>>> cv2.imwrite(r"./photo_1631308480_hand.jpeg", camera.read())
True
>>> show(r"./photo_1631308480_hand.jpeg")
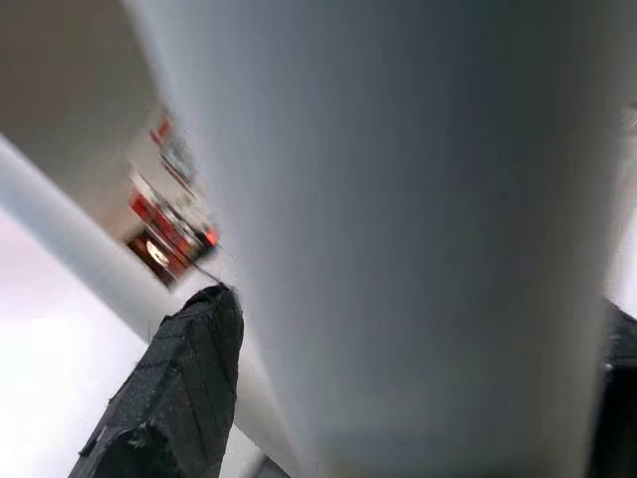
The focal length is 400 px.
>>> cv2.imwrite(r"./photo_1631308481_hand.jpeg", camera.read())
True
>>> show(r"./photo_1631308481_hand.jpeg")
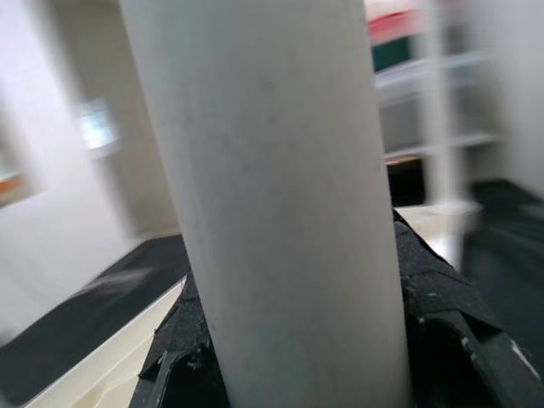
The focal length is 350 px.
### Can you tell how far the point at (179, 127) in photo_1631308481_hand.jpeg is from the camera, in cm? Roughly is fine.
Maybe 5 cm.

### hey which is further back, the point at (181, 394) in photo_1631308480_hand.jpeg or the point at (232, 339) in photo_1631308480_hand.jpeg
The point at (232, 339) in photo_1631308480_hand.jpeg sits farther back.

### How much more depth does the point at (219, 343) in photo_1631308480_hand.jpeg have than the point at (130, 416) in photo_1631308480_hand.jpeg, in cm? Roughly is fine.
The point at (219, 343) in photo_1631308480_hand.jpeg sits 2 cm further back.

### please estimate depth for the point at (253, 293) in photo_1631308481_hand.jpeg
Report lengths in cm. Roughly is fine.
5 cm from the camera.

